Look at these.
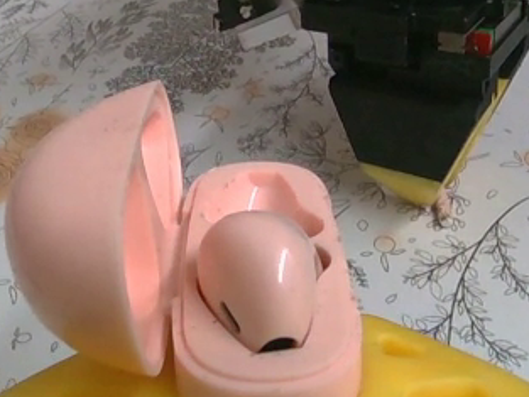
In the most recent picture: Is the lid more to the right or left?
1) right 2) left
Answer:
2
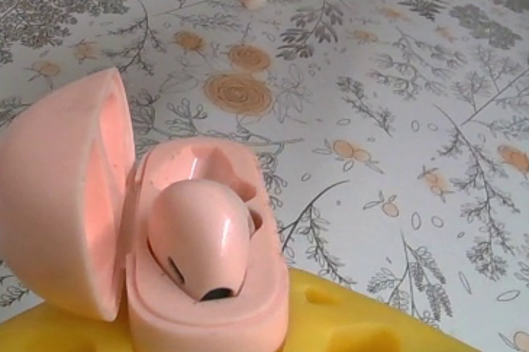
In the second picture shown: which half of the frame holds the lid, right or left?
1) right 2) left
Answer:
2
